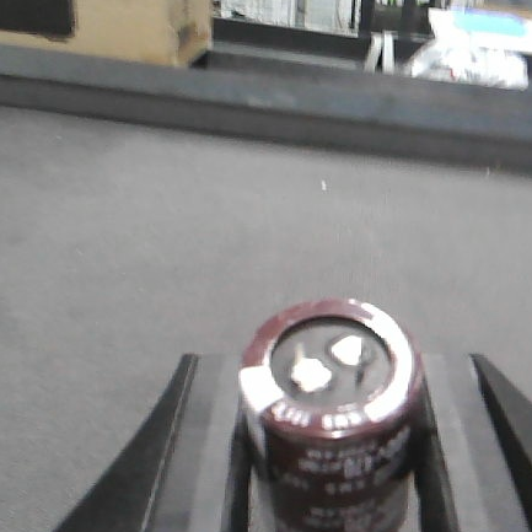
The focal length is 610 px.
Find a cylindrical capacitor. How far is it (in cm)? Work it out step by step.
Pixel: (329, 431)
Edges: (243, 423), (425, 423)
Size in the image = 425 - 243 = 182 px
Actual size: about 2.9 cm
Depth = focal length * actual size / size in the image = 610 * 2.9 / 182 = 9.7 cm
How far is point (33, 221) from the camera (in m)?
0.564
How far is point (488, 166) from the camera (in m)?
0.809
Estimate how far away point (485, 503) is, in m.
0.082
